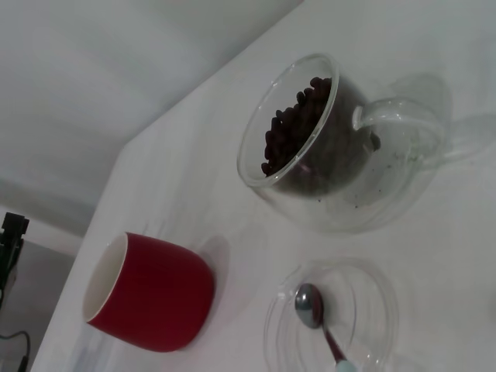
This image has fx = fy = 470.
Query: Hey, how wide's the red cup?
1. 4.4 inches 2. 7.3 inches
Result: 1
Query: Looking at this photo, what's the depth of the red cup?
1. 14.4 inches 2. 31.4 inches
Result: 1
